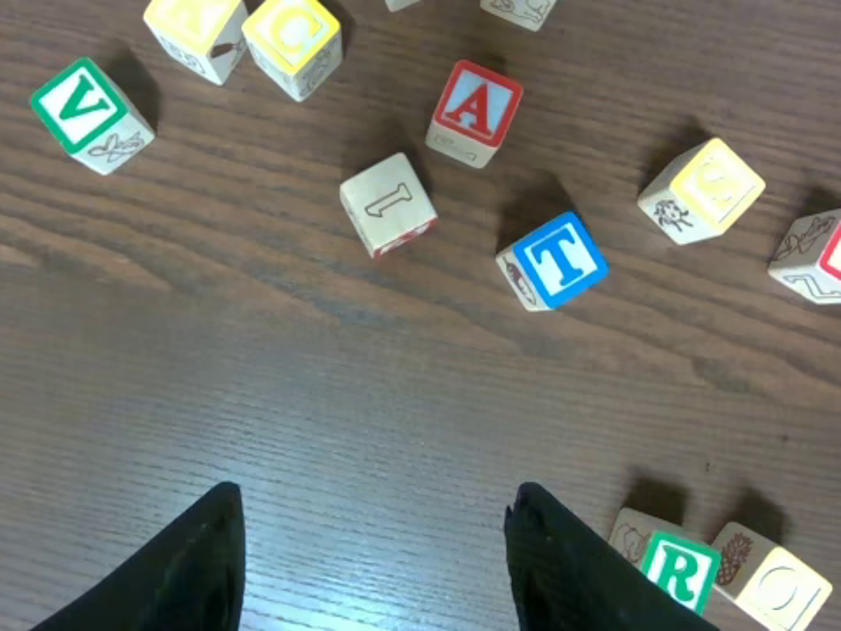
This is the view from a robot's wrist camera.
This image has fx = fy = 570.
Keeping the block near [84, 111] visible while masking the wooden cube near [778, 589], from which side of the image should a card slide in: right or left?

right

Which direction, right or left from the camera's perspective, does the wooden cube near [778, 589] travel if someone pushes it directly away from the block near [84, 111]?

right

Sweeping a ruler's edge bottom-to-top across the picture, which object does it meet first, the wooden cube near [778, 589] or the block near [84, 111]?

the wooden cube

